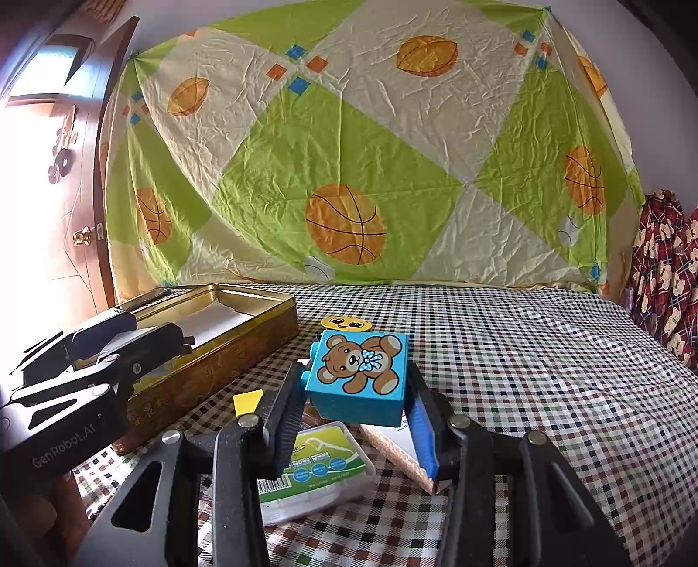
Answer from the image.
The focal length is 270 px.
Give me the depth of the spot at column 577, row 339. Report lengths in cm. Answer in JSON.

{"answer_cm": 28.1}

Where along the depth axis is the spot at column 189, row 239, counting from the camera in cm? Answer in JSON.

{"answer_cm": 55.5}

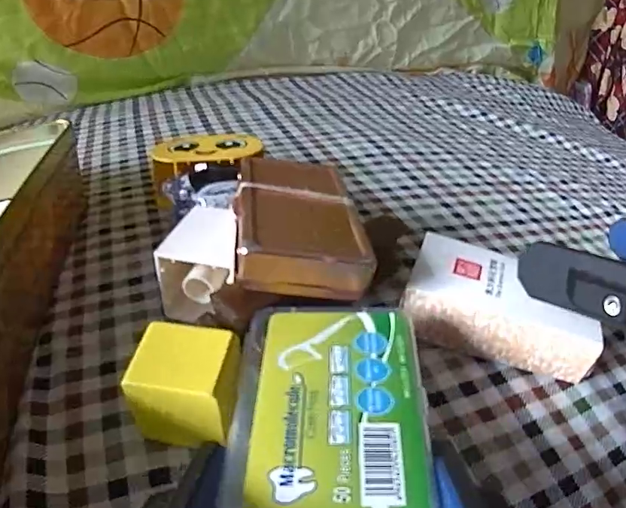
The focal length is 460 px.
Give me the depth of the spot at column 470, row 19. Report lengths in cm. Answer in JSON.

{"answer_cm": 53.3}

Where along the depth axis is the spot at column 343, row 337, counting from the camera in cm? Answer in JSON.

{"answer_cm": 12.7}

